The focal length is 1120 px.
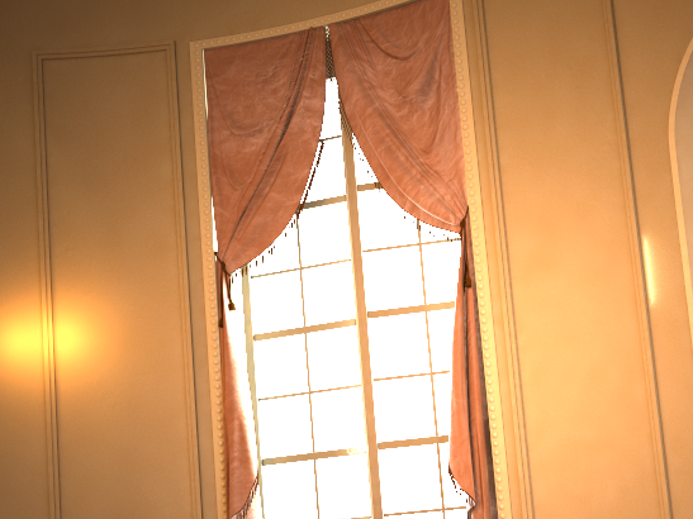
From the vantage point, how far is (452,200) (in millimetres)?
5122

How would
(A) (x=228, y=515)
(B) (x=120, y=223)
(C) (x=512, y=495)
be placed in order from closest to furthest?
(C) (x=512, y=495) < (A) (x=228, y=515) < (B) (x=120, y=223)

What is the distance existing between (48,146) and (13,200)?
32 cm

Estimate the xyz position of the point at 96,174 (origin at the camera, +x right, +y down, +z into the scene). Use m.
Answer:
(-1.20, -0.40, 5.76)

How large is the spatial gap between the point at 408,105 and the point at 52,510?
2.50 meters

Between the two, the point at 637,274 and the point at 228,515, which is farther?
the point at 228,515

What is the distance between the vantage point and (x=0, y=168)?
5.76 meters

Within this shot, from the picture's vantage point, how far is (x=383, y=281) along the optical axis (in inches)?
211

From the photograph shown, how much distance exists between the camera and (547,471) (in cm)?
459

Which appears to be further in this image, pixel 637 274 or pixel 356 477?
pixel 356 477

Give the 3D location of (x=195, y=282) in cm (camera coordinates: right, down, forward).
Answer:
(-72, 12, 555)

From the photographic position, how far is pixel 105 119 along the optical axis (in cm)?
582

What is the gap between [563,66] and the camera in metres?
4.84

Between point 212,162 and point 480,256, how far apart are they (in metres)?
1.49

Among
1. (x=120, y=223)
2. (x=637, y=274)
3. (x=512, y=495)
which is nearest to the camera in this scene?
(x=637, y=274)

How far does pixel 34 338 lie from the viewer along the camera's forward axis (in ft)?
18.2

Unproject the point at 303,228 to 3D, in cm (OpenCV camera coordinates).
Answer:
(-21, -15, 570)

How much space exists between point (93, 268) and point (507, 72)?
2202 millimetres

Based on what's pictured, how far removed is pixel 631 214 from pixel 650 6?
836 mm

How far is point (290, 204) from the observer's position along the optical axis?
5.51m

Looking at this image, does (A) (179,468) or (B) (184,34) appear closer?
(A) (179,468)

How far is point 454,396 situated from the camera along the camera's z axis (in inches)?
190

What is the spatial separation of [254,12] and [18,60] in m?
1.18
